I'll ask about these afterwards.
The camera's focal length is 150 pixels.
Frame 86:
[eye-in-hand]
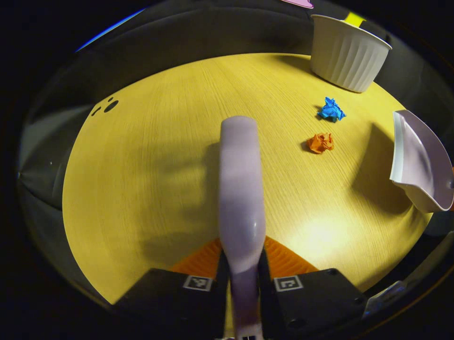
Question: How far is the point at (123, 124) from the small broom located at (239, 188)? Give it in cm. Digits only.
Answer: 27.8

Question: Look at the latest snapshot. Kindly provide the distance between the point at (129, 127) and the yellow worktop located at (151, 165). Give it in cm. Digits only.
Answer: 12.2

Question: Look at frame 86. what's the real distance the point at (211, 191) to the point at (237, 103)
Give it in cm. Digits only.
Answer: 15.9

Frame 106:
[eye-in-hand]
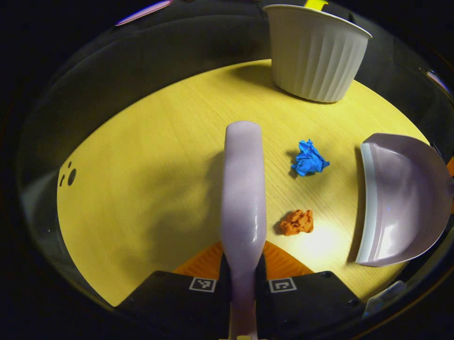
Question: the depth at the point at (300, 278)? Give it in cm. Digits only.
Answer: 5.7

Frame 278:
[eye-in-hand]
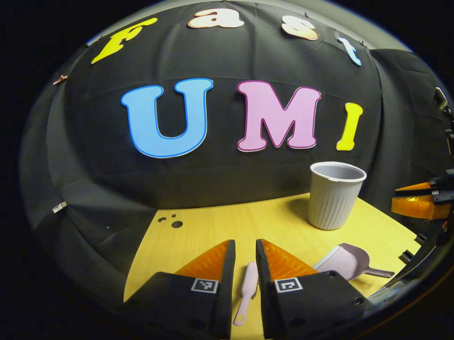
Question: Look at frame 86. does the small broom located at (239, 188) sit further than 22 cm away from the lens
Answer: nope

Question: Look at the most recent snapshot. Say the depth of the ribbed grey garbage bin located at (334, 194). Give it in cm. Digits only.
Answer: 35.4

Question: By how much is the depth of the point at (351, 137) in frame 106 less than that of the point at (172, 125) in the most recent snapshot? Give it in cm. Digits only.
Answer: 27.5

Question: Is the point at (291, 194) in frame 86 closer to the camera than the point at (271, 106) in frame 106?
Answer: yep

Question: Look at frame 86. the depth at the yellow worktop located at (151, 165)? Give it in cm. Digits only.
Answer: 18.7

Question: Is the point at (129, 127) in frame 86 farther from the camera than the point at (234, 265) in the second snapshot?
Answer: yep

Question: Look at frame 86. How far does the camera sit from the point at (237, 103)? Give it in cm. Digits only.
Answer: 21.8

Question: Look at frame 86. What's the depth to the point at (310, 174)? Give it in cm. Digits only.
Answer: 16.2

